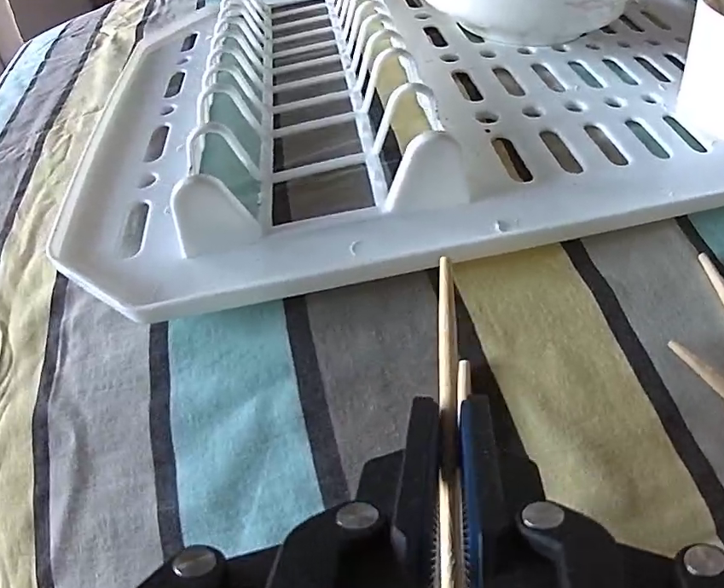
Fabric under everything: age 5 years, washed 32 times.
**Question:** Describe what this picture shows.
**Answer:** A black gripper holds thin wooden sticks in front of a white plastic dish rack on a striped cloth.

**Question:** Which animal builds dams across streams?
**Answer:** Beavers build dams across streams.

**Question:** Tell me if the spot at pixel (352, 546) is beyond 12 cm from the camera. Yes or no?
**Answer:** No

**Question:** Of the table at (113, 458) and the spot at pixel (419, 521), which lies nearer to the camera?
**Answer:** The spot at pixel (419, 521)

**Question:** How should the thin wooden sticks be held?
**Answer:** Gently, so they don't snap.

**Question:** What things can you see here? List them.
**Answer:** A white dish rack, a white bowl-like dish, thin wooden sticks, a striped cloth and a black gripper.

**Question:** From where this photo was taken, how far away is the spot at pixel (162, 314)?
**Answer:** Roughly 16.8 cm

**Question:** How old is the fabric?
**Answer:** The fabric is 5 years old.

